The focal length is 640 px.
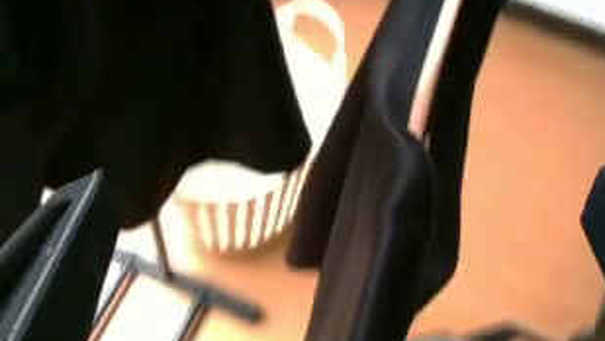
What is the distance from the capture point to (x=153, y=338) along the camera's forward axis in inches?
49.61

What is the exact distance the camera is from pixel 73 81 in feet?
1.45

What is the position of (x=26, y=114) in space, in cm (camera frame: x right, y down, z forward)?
(-19.3, -3.8, 44.4)

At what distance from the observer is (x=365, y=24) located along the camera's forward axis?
1706mm

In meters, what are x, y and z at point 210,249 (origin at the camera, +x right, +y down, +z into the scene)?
(-0.198, 0.172, 1.350)

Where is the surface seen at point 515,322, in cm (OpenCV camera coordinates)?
(46.8, 33.3, 135.4)

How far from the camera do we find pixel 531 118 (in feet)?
5.39

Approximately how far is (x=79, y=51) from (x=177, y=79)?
0.11m

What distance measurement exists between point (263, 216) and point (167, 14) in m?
0.81

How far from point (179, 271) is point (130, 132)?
842 millimetres

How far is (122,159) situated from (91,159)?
0.03m

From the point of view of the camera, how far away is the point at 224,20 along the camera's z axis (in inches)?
19.59

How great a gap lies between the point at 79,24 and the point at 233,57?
0.15 meters

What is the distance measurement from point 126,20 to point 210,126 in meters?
0.17

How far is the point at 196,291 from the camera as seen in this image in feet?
4.30

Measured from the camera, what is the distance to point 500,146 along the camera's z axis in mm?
1595

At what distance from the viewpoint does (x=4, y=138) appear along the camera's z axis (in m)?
0.46

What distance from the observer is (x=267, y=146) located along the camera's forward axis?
59.2 cm
